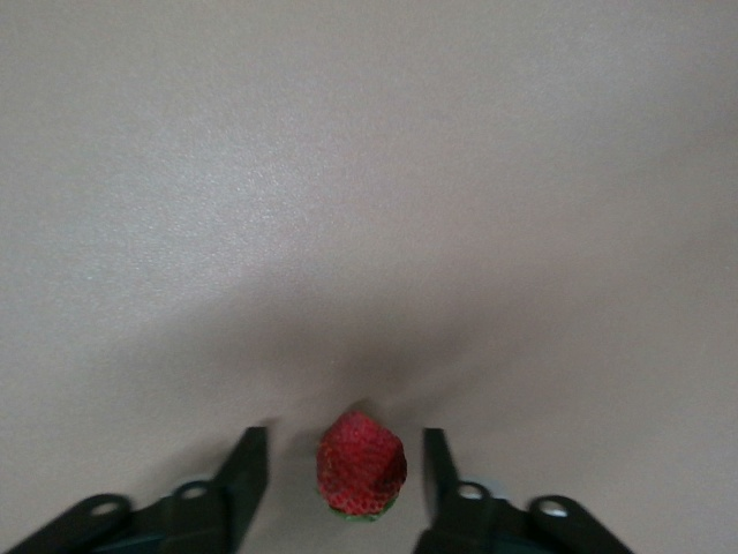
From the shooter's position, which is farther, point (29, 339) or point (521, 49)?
point (521, 49)

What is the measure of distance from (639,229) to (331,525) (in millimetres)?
168

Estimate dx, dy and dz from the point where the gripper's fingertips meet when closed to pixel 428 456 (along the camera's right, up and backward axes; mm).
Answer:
(28, 7, 22)

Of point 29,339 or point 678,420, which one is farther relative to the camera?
point 678,420

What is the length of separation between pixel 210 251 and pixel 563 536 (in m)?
0.13

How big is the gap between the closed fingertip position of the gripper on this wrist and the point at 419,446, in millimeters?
28

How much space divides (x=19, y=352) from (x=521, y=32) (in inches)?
8.26

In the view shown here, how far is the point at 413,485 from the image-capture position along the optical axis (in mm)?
166

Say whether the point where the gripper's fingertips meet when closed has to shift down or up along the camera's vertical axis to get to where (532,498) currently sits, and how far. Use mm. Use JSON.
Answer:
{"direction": "down", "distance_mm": 22}

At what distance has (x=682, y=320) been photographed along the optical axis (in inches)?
7.38

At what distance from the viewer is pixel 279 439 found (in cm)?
15.7

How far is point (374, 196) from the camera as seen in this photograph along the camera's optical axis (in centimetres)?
16.2

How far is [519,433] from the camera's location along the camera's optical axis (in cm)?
17.4

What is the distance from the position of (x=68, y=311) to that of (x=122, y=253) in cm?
2.5

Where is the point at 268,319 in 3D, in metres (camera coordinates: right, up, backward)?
(-0.036, -0.013, -0.156)

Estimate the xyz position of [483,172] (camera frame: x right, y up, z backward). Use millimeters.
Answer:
(42, 41, -169)

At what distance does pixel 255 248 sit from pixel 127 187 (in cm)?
4.6

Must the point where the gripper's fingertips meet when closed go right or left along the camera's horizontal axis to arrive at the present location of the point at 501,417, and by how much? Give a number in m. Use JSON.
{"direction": "right", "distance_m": 0.060}

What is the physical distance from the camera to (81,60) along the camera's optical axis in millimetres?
143

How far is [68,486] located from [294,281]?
10.0 centimetres

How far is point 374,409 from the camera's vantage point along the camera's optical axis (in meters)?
0.16

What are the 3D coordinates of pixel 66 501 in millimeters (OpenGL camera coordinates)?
(-100, -72, -145)

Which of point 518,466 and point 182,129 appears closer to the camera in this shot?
point 182,129

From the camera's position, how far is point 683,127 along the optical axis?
184 millimetres

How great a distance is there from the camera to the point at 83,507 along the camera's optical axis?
10.4 cm
